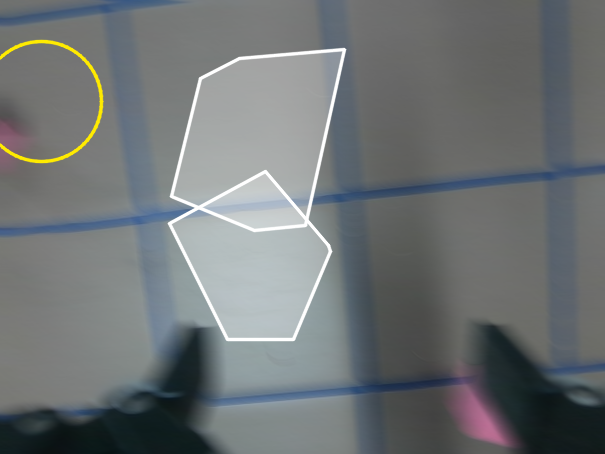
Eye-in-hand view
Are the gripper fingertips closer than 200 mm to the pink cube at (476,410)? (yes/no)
no
